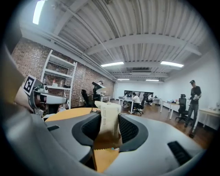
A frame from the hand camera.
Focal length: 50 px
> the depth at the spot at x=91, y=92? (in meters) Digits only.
3.16
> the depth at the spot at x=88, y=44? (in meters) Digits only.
1.73
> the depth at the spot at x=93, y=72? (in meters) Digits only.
3.24
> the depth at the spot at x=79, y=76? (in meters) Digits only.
2.35
